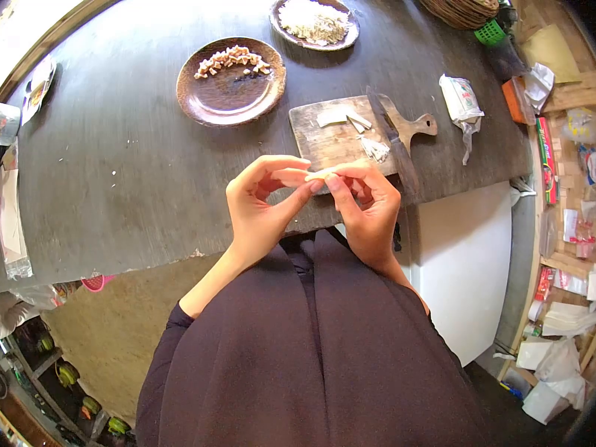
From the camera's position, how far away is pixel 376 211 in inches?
8.85

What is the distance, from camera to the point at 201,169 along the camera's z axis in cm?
36.8

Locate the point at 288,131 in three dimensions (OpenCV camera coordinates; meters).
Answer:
(-0.015, -0.161, 0.380)

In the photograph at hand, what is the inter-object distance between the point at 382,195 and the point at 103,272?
54.3 cm

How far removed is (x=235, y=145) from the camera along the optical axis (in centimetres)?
37.0

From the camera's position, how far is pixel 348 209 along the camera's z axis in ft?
0.727

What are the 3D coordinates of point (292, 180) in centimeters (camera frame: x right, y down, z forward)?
(-0.5, -4.4, 23.2)

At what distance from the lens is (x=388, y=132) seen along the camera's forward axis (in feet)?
1.264

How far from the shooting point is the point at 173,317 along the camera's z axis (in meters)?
0.310

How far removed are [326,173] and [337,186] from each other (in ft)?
0.056

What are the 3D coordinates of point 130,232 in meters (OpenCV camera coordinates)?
(-0.321, 0.018, 0.360)

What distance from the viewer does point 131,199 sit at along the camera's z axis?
353mm

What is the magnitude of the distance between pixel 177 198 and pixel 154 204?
0.165 feet

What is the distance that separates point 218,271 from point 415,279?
55.8 cm

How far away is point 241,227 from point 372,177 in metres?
0.142

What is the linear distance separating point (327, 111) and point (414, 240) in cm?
42.6

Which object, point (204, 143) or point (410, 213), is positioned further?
point (410, 213)

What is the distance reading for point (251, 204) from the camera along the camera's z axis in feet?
0.721

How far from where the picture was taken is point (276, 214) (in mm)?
224
